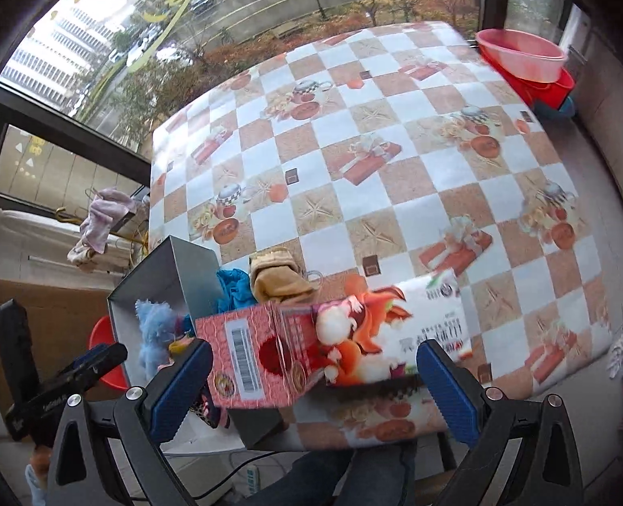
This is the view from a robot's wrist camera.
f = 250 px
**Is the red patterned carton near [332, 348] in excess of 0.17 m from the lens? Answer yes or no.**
Yes.

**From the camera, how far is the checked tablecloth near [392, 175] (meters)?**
Around 0.315 m.

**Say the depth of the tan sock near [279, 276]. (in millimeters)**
Around 296 mm.

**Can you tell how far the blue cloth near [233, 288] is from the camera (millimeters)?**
Around 308 mm.

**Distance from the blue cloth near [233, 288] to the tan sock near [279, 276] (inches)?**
Around 2.6 in.

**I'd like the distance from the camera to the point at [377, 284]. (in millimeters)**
Around 295 mm.

